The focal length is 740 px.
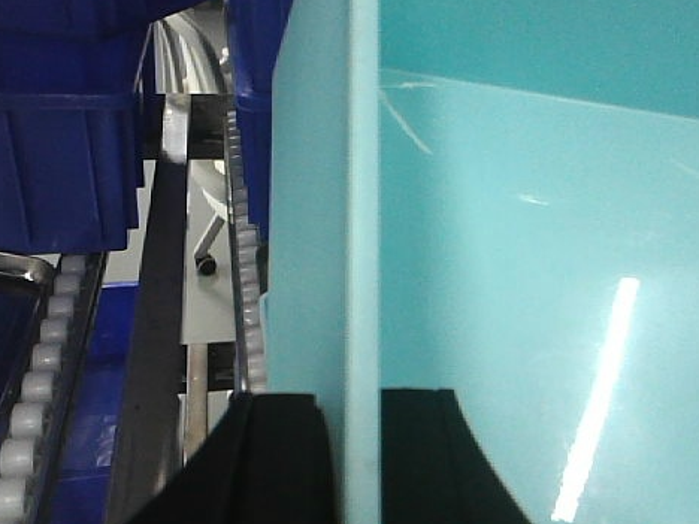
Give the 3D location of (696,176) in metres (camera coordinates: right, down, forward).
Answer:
(0.114, -0.028, 0.248)

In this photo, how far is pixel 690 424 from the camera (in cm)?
22.5

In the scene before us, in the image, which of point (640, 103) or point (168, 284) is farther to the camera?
point (168, 284)

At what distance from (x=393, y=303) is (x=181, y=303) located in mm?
458

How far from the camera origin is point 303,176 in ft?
0.56

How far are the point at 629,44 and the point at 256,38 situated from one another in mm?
473

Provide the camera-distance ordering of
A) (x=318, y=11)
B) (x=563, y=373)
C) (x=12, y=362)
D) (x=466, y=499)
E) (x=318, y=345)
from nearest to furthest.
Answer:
(x=466, y=499)
(x=318, y=345)
(x=318, y=11)
(x=563, y=373)
(x=12, y=362)

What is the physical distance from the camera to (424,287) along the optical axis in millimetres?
221

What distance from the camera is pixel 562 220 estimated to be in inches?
9.07

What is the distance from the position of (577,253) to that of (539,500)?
0.07 m

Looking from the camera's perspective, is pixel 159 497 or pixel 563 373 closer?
pixel 159 497

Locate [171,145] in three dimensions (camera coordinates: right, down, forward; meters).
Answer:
(-0.227, -0.148, 0.928)

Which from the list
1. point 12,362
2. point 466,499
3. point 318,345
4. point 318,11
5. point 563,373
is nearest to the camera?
point 466,499

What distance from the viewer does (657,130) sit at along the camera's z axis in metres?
0.25

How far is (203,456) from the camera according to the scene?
0.10 m

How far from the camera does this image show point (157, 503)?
0.09m

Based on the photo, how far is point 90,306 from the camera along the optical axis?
27.87 inches

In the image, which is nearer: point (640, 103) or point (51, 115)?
point (640, 103)

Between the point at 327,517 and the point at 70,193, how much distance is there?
626 mm

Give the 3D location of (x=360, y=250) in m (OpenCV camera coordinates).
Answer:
(0.002, -0.002, 0.115)

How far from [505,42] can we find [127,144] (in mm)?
507

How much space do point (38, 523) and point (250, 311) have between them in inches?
11.99

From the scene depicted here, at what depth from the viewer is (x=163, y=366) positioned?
563 mm
